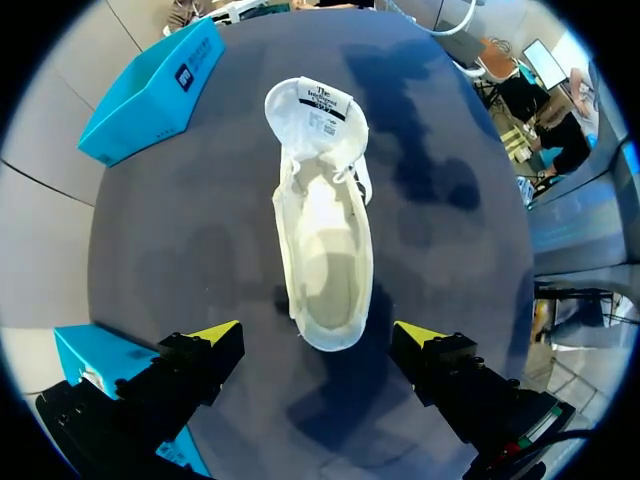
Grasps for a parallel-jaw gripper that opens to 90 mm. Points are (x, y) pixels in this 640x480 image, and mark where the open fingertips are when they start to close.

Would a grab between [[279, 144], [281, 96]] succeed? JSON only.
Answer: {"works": true}

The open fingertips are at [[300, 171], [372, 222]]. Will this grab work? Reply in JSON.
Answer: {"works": false, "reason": "misses"}

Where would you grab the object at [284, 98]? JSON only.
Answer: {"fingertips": [[264, 186], [314, 223]]}

